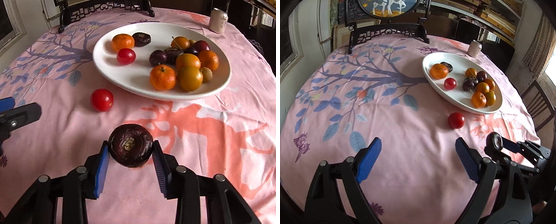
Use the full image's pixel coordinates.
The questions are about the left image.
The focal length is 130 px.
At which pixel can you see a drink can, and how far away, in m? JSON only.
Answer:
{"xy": [218, 20], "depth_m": 0.313}

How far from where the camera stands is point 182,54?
0.633ft

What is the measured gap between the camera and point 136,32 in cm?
28.0

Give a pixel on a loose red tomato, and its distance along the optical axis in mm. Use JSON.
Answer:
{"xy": [102, 100], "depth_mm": 168}

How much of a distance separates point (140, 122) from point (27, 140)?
17.8 cm

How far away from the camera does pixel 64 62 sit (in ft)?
0.841

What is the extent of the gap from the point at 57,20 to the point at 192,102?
164.2 cm

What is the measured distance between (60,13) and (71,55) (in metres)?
0.324

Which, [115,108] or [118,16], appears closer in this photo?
[115,108]

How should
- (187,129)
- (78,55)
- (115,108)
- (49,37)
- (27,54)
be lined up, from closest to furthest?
(187,129)
(115,108)
(78,55)
(27,54)
(49,37)

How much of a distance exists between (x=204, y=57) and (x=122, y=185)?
0.222 meters

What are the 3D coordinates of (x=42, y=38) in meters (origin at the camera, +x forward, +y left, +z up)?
(0.381, 0.384, 0.302)

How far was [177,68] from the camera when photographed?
199mm

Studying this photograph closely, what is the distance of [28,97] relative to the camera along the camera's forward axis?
0.659 ft

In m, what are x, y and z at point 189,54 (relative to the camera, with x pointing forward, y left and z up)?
(0.188, -0.082, 0.090)

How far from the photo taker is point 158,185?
0.126 m

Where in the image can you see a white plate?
[111,73]

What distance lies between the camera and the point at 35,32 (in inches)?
34.07

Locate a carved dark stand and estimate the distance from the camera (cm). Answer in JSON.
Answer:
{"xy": [106, 6], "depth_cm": 41.9}

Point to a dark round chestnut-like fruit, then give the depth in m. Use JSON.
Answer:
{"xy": [130, 144], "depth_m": 0.108}

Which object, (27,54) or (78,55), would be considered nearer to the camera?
(78,55)

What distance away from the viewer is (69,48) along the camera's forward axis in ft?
0.967
